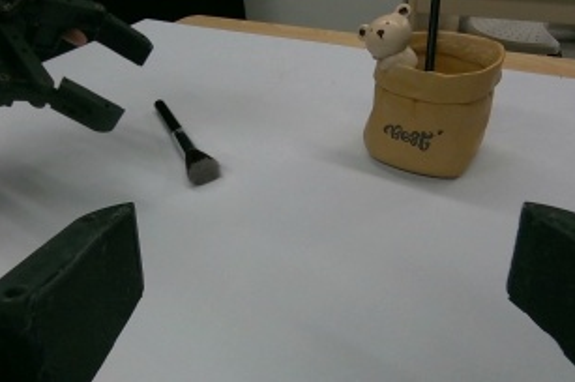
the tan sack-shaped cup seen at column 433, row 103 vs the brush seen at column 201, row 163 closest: the tan sack-shaped cup
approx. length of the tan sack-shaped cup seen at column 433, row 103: 10.1 centimeters
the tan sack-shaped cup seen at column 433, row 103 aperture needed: 7.2 centimeters
